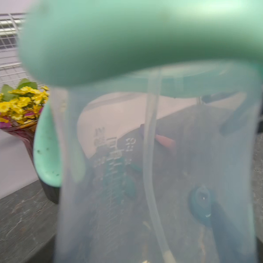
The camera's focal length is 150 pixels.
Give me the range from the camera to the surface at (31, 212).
16.1in
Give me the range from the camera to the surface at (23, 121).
12.5in
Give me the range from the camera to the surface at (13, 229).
15.0in
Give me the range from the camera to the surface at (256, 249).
2.2in
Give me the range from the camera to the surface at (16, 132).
12.4in
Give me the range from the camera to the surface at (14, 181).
20.1in
